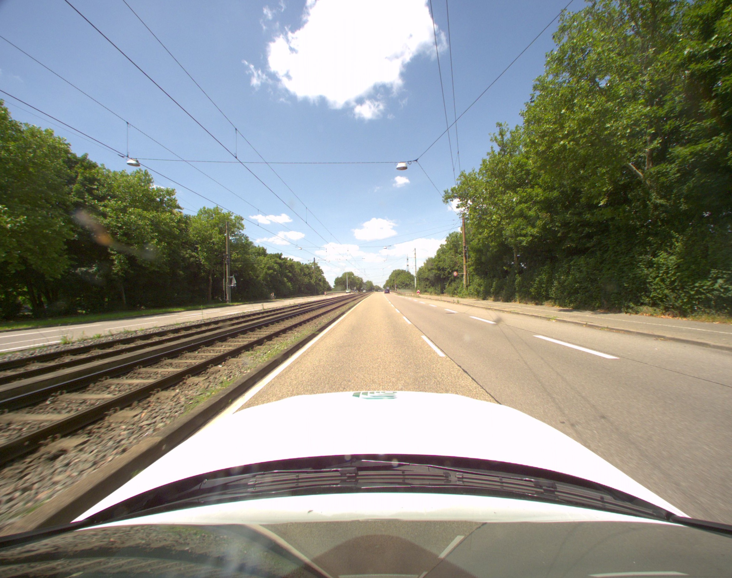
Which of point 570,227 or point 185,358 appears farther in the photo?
point 570,227

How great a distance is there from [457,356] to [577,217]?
48.1 ft

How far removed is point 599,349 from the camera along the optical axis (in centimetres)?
676

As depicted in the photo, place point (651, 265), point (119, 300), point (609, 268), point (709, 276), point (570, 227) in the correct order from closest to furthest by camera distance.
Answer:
point (709, 276) < point (651, 265) < point (609, 268) < point (570, 227) < point (119, 300)

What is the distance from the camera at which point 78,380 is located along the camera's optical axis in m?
4.55

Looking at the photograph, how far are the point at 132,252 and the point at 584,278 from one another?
37.2 metres

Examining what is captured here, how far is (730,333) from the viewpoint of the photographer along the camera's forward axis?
778cm

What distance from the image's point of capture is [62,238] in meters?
18.5

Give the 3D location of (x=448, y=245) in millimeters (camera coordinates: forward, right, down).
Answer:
(45083, 12815, -6853)

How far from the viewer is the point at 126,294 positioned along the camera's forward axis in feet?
103

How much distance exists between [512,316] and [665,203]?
782 centimetres

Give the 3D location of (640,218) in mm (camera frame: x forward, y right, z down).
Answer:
(12437, 12228, -3073)

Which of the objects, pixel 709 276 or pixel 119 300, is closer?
pixel 709 276

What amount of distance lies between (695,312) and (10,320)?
4223 centimetres

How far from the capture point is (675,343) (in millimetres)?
7508

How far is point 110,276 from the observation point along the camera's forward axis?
25.7 metres

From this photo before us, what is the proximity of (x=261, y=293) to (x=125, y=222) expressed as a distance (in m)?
30.5

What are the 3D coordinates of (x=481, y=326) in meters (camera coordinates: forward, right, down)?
(10.98, 4.42, 1.55)

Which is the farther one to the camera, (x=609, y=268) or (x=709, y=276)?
(x=609, y=268)

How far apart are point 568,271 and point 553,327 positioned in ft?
30.9

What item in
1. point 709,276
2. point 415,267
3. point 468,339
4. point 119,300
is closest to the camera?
point 468,339

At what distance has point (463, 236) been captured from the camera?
128 feet

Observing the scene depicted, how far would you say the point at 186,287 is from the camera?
129ft
